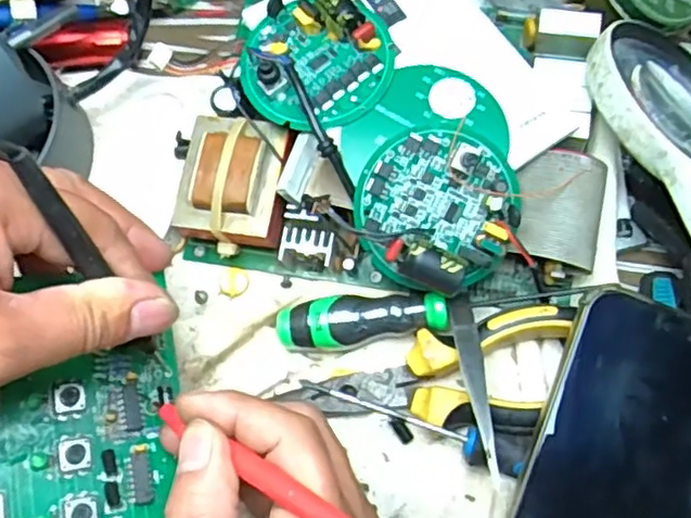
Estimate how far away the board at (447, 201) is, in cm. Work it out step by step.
Opposite edges: (447, 128), (447, 295)
Actual span parallel to the image plane ≈ 7.2 cm
Span in pixels = 295 − 128 = 167 px
Focal length ≈ 690 px
Distance = focal length × actual span ÷ span in pixels = 690 × 7.2 ÷ 167 = 29.7 cm
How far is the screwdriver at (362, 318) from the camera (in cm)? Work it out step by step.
Opposite edges: (274, 324), (449, 322)
Actual span parallel to the image plane ≈ 8.1 cm
Span in pixels = √((449 − 274)² + (324 − 322)²) = 175 px
Distance = focal length × actual span ÷ span in pixels = 690 × 8.1 ÷ 175 = 31.9 cm
